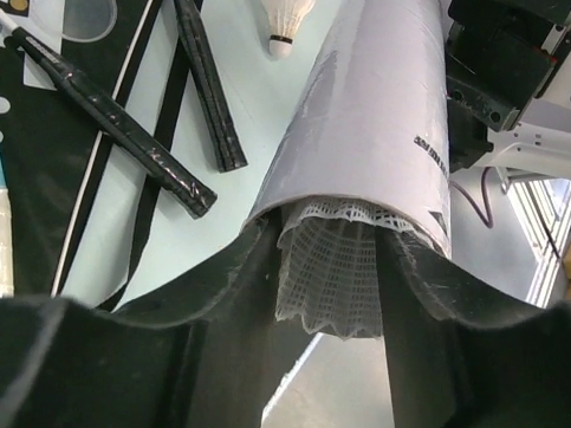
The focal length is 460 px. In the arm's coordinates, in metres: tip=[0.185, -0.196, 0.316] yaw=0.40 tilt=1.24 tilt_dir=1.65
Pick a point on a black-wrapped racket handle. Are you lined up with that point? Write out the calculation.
Black-wrapped racket handle: pixel (161, 166)
Going straight down, the gripper lands at: (311, 217)
Error right in the picture: about 0.059 m, ignoring height (the point only appears left of the landing spot because of the viewpoint)
Error up in the picture: about 0.072 m
Picture right, in the arm's axes = (cos(yaw), sin(yaw)) = (cos(0.40), sin(0.40)) = (0.921, 0.389)
Picture up, in the arm's axes = (-sin(yaw), cos(yaw)) = (-0.389, 0.921)
Move = error right * picture right + error up * picture up = 0.059 * (0.921, 0.389) + 0.072 * (-0.389, 0.921) = (0.026, 0.089) m
Target = tip + move = (0.185, -0.196) + (0.026, 0.089) = (0.211, -0.107) m
Length of the move = sqrt(0.026^2 + 0.089^2) = 0.093 m
Lined up (within 0.02 m)? 0.093 >= 0.02, so no
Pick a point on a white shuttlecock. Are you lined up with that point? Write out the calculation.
White shuttlecock: pixel (287, 0)
Going straight down, the gripper lands at: (311, 217)
Error right in the picture: about 0.182 m, ignoring height (the point only appears left of the landing spot because of the viewpoint)
Error up in the picture: about 0.280 m
Picture right, in the arm's axes = (cos(yaw), sin(yaw)) = (cos(0.40), sin(0.40)) = (0.921, 0.389)
Picture up, in the arm's axes = (-sin(yaw), cos(yaw)) = (-0.389, 0.921)
Move = error right * picture right + error up * picture up = 0.182 * (0.921, 0.389) + 0.280 * (-0.389, 0.921) = (0.059, 0.329) m
Target = tip + move = (0.185, -0.196) + (0.059, 0.329) = (0.244, 0.133) m
Length of the move = sqrt(0.059^2 + 0.329^2) = 0.334 m
Lined up (within 0.02 m)? 0.334 >= 0.02, so no
